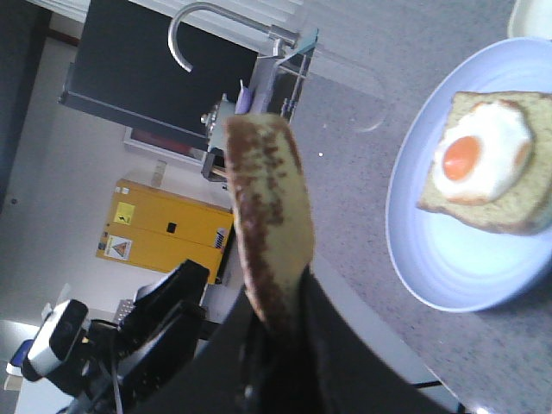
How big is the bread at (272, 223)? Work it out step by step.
Physical span ≈ 5.5 cm
Endpoints: (256, 115), (291, 342)
Span in the image = √((291 − 256)² + (342 − 115)²) = 230 px
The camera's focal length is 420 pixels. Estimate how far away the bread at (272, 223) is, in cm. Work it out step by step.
Depth = focal length × physical span ÷ span in the image = 420 × 5.5 ÷ 230 = 10.0 cm
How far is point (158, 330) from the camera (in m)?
0.36
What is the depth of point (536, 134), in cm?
28.8
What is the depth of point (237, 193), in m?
0.10
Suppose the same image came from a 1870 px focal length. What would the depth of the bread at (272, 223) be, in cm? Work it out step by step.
Depth = focal length × physical span ÷ span in the image = 1870 × 5.5 ÷ 230 = 44.7 cm
